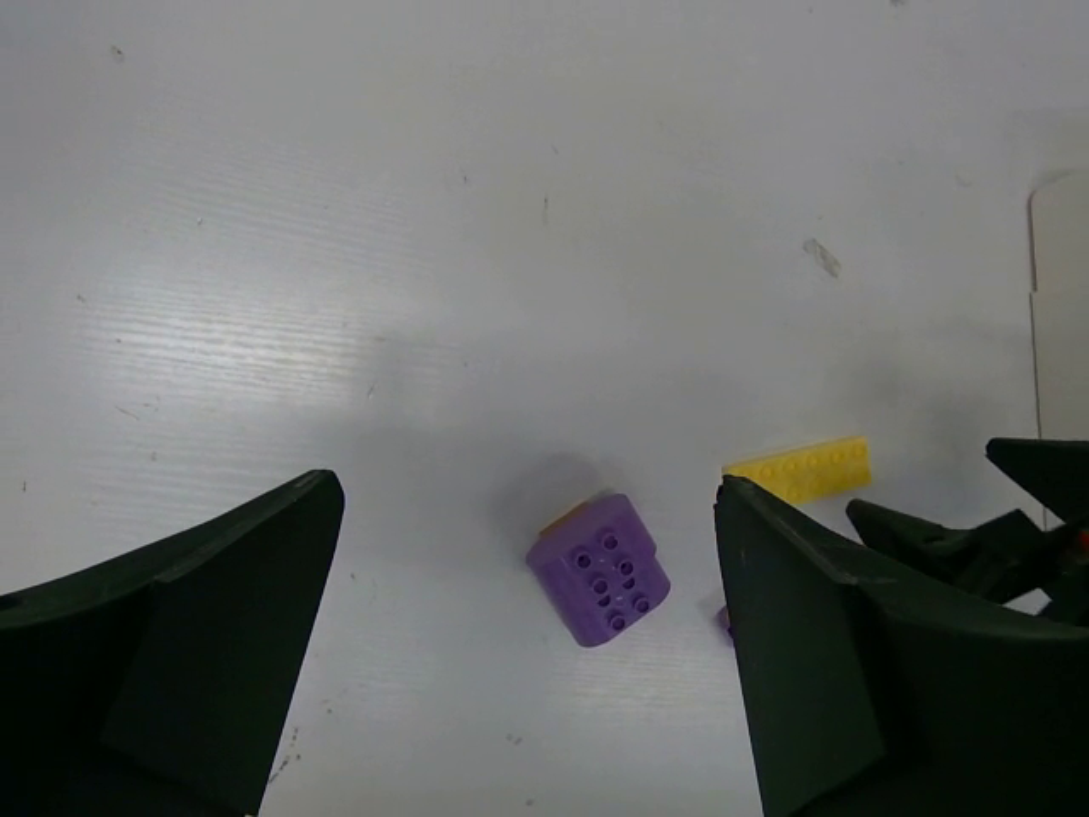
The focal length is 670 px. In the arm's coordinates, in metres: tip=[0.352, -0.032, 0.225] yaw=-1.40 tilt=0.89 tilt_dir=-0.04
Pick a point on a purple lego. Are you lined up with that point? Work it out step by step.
Purple lego: at (596, 565)
Where the gripper would land, going straight down: (433, 439)
Error right in the picture ≈ 0.076 m
Error up in the picture ≈ -0.060 m
Picture right, in the arm's axes = (cos(yaw), sin(yaw)) = (cos(-1.40), sin(-1.40)) = (0.170, -0.985)
Picture up, in the arm's axes = (-sin(yaw), cos(yaw)) = (0.985, 0.170)
Move = error right · picture right + error up · picture up = 0.076 · (0.170, -0.985) + (-0.060) · (0.985, 0.170) = (-0.046, -0.085) m
Goal = tip + move = (0.352, -0.032) + (-0.046, -0.085) = (0.306, -0.117) m
Length of the move = √((-0.046)² + (-0.085)²) = 0.097 m
Lined up (within 0.02 m)? 0.097 ≥ 0.02, so no
